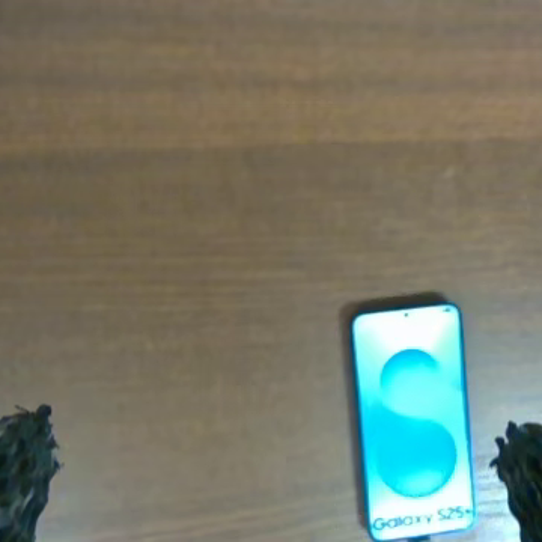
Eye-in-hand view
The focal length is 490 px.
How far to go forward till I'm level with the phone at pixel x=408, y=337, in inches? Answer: 7.8 inches.
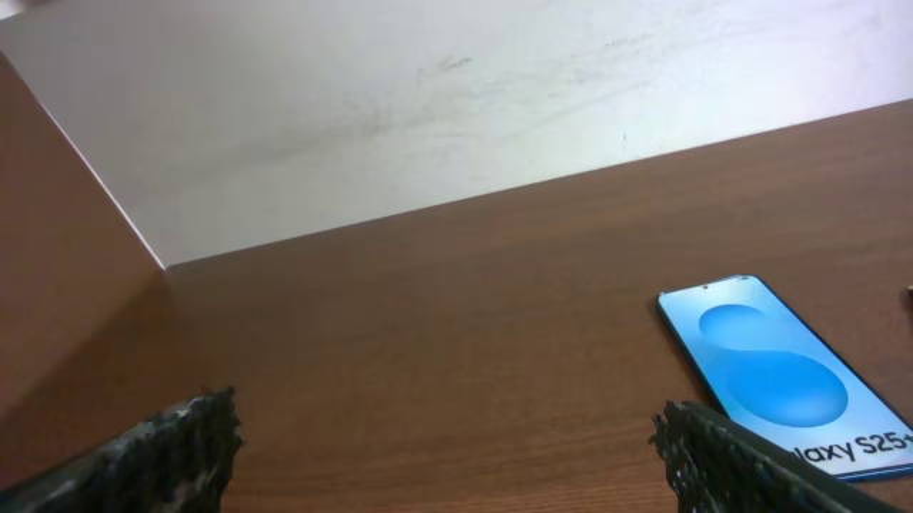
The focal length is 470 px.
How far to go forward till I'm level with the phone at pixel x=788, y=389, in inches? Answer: 5.2 inches.
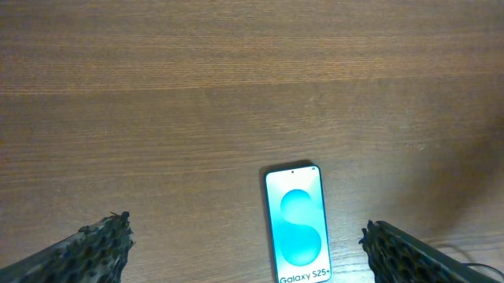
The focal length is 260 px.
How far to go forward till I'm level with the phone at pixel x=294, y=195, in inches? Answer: 7.7 inches.
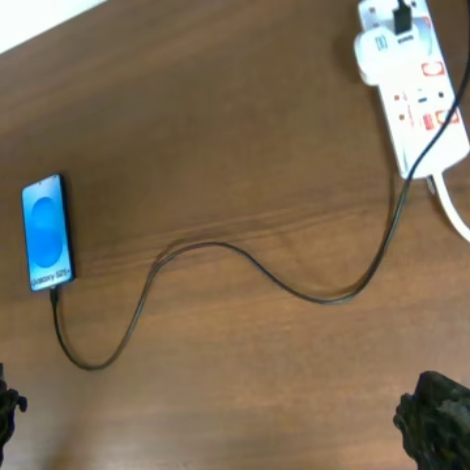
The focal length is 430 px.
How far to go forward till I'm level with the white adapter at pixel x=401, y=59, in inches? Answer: 14.9 inches.
